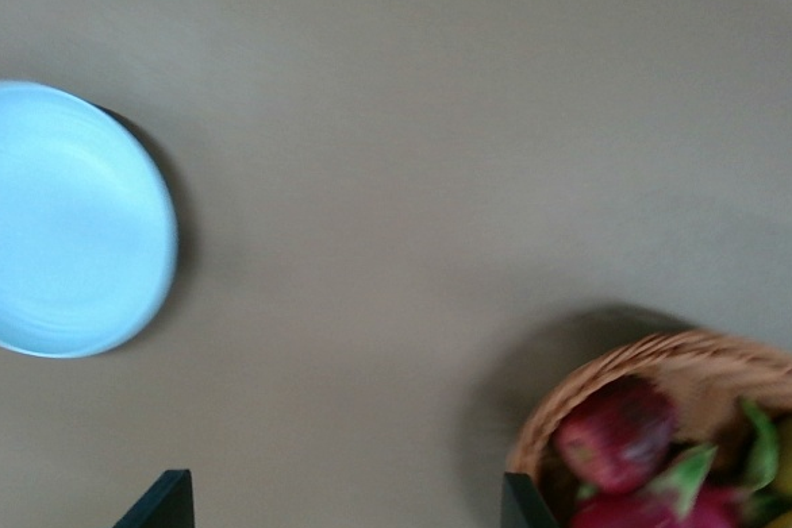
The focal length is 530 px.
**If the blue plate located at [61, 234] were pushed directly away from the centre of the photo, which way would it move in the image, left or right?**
left

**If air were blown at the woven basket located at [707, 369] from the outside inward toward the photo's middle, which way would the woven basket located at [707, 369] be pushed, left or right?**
left

